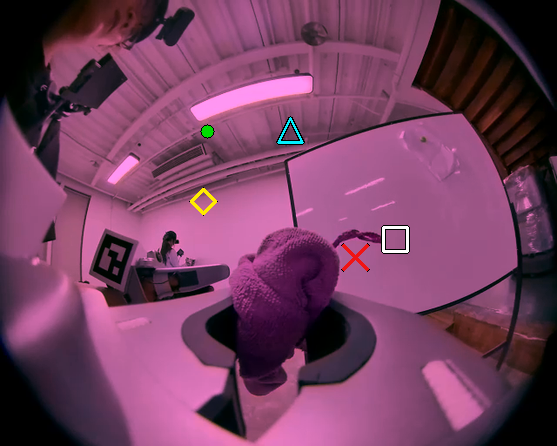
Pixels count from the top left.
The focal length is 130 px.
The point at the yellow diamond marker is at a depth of 2.40m.
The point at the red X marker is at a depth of 0.50m.
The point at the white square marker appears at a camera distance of 0.43m.
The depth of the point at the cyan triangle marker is 1.75m.
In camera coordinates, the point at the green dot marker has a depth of 1.55m.
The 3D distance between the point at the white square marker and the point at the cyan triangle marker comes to 1.98m.
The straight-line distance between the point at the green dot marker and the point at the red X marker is 2.24m.
